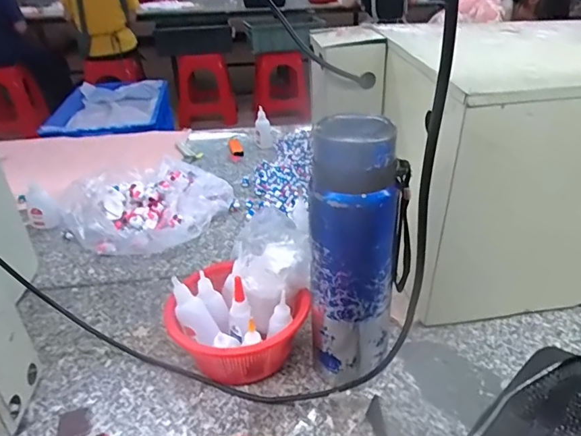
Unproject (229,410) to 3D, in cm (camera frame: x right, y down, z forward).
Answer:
(-6.1, 19.3, 48.0)

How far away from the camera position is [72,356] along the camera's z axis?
560mm

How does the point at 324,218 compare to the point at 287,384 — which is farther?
the point at 287,384

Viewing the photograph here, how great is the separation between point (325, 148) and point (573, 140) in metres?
0.251

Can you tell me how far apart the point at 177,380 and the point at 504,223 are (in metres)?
0.389

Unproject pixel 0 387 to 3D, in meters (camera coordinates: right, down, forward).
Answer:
(-0.268, 0.156, 0.456)

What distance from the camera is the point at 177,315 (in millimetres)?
503

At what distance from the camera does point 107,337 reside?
586mm

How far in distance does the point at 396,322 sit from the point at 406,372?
0.070 m

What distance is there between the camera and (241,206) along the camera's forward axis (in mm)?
844

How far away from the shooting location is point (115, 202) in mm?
792

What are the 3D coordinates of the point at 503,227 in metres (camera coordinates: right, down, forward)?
(0.230, 0.011, 0.503)

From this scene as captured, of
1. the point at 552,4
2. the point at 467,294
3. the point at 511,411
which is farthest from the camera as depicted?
the point at 552,4

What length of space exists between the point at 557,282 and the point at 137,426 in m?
0.496

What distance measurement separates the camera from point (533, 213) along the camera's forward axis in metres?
0.497

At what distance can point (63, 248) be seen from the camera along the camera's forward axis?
783 millimetres

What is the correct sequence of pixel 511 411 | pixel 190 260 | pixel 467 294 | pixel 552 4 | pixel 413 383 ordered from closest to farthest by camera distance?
pixel 511 411 → pixel 413 383 → pixel 467 294 → pixel 190 260 → pixel 552 4

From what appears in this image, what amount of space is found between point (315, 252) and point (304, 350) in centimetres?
16.2

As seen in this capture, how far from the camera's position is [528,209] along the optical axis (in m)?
0.494

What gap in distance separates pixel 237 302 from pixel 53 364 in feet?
0.747

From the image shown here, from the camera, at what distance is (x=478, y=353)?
52.4 cm

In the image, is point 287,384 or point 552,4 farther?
point 552,4

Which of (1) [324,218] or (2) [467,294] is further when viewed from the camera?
(2) [467,294]
